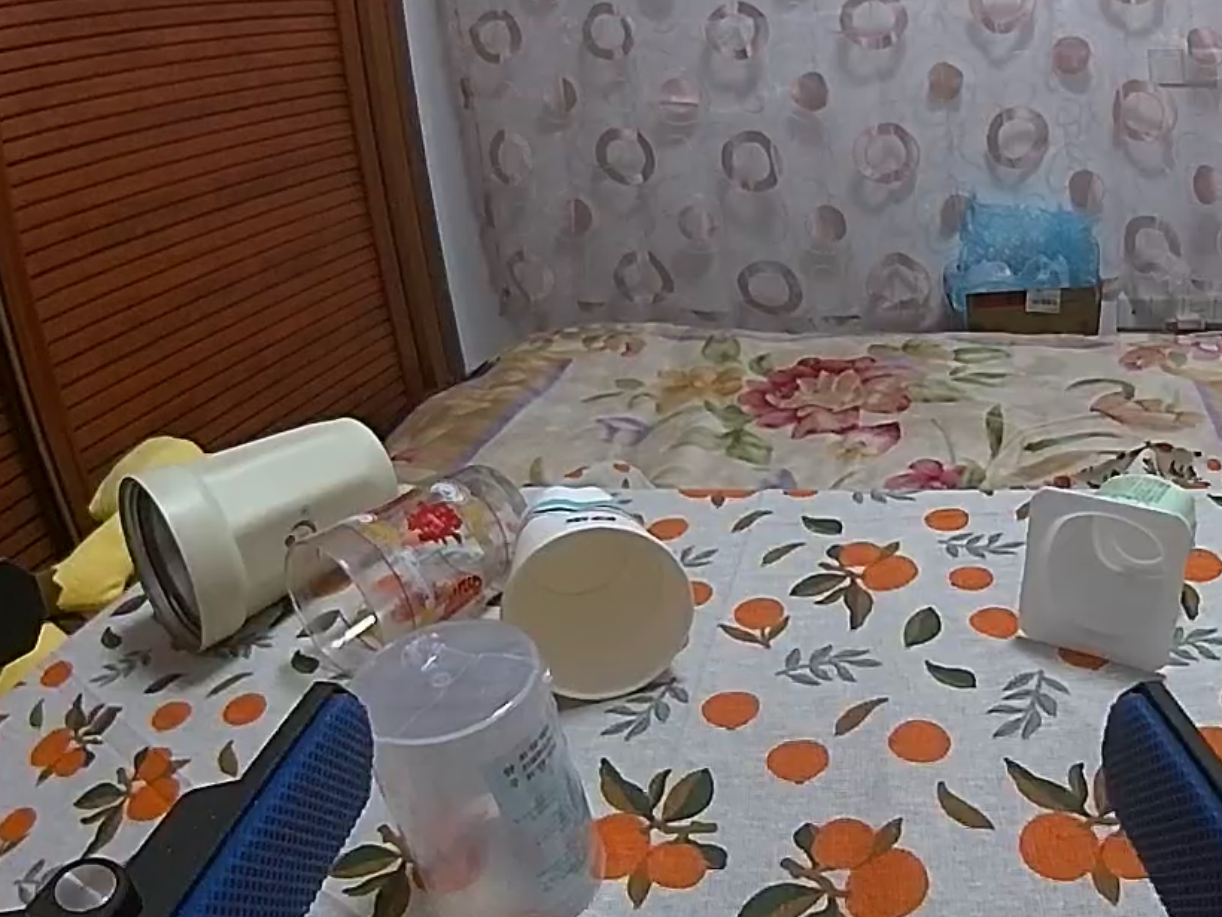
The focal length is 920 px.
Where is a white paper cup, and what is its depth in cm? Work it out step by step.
Position in the image: (596, 589)
Edge pixels: (509, 577), (691, 618)
Apparent span = √((691 - 509)² + (618 - 577)²) = 187 px
Physical span ≈ 6.9 cm
Depth = focal length · physical span / apparent span = 920 · 6.9 / 187 = 33.9 cm
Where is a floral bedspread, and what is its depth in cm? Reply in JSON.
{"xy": [638, 400], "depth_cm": 138.3}
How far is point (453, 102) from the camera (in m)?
2.279
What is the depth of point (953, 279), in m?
2.098
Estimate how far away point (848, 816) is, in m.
0.269
